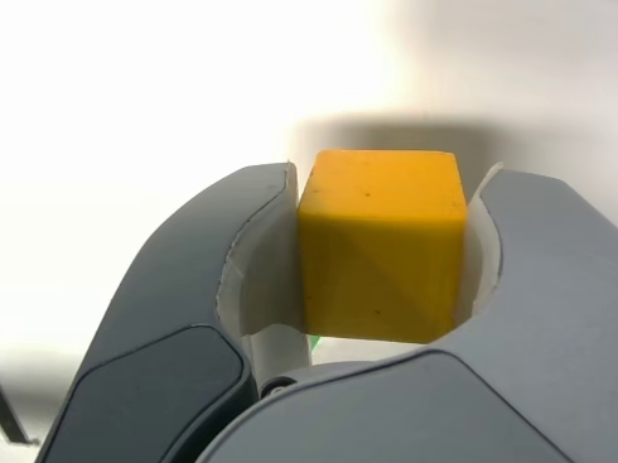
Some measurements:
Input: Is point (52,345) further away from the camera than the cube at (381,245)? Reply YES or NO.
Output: YES
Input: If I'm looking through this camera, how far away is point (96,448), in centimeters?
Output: Depth: 6 centimeters.
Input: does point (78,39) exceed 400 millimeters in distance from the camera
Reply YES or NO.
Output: NO
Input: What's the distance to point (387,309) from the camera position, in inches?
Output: Roughly 5 inches from the viewpoint.
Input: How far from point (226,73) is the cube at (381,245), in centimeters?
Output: Straight line: 12 centimeters.
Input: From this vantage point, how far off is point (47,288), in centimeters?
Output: 28 centimeters.
